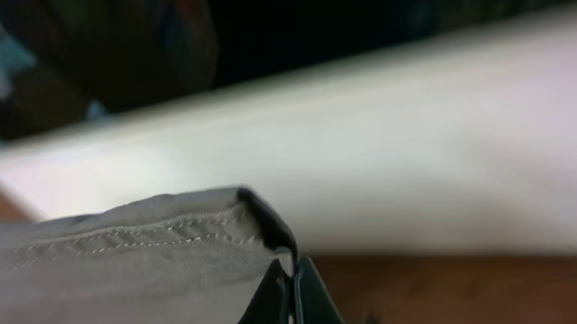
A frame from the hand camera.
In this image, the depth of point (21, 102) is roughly 69.8 centimetres.
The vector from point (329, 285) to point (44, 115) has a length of 71.5 centimetres.
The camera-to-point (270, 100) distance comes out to 50.2 centimetres.
